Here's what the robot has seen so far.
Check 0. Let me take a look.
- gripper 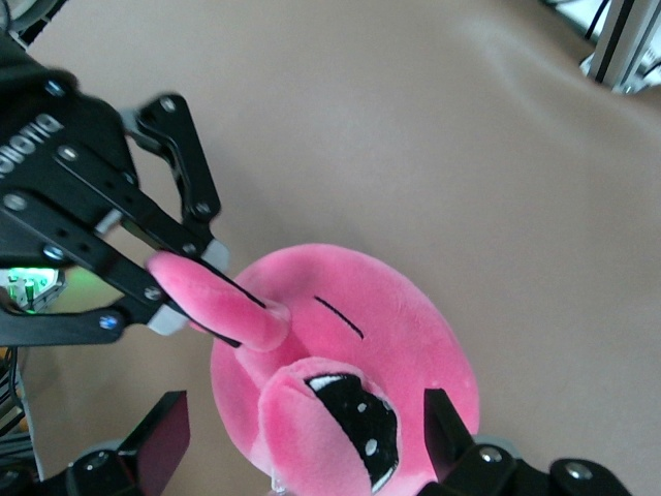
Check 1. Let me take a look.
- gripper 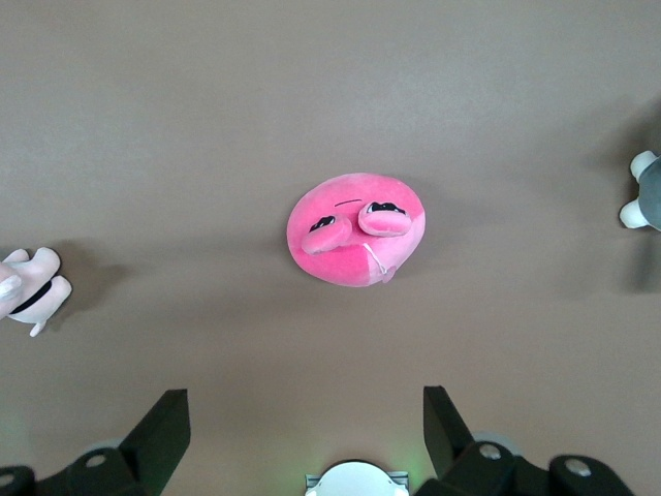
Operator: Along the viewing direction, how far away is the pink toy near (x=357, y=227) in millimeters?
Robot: As far as I can tell, the pink toy near (x=357, y=227) is 470 mm from the camera.
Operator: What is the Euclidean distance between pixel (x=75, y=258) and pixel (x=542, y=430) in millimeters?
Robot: Between pixel (x=75, y=258) and pixel (x=542, y=430), the distance is 840 mm.
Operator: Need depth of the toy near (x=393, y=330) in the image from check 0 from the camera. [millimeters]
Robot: In camera coordinates, the toy near (x=393, y=330) in the image from check 0 has a depth of 209 mm.
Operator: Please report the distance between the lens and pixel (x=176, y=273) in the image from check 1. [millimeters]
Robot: The range from the camera to pixel (x=176, y=273) in the image from check 1 is 655 mm.
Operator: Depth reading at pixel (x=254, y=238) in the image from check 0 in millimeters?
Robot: The distance from the camera to pixel (x=254, y=238) in the image from check 0 comes out to 689 mm.
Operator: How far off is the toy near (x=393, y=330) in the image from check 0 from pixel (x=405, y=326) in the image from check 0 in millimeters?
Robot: The real-world distance between pixel (x=405, y=326) in the image from check 0 and the toy near (x=393, y=330) in the image from check 0 is approximately 7 mm.
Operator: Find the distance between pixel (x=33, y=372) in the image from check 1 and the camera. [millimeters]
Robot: In camera coordinates, pixel (x=33, y=372) in the image from check 1 has a depth of 709 mm.
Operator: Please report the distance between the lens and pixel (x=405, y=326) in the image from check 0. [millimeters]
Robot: Pixel (x=405, y=326) in the image from check 0 has a depth from the camera of 209 mm.
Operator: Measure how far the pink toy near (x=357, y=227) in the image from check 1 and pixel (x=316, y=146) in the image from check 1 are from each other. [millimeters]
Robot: The estimated distance from pixel (x=316, y=146) in the image from check 1 to the pink toy near (x=357, y=227) in the image from check 1 is 191 mm.
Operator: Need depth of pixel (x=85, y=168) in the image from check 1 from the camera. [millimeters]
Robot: The camera depth at pixel (x=85, y=168) in the image from check 1 is 626 mm.
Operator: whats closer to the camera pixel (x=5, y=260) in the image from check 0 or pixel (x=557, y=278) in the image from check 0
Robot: Of pixel (x=5, y=260) in the image from check 0 and pixel (x=557, y=278) in the image from check 0, nearest the camera position is pixel (x=5, y=260) in the image from check 0.
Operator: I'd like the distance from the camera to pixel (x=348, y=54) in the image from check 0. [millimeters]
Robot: From the lens, pixel (x=348, y=54) in the image from check 0 is about 701 mm away.
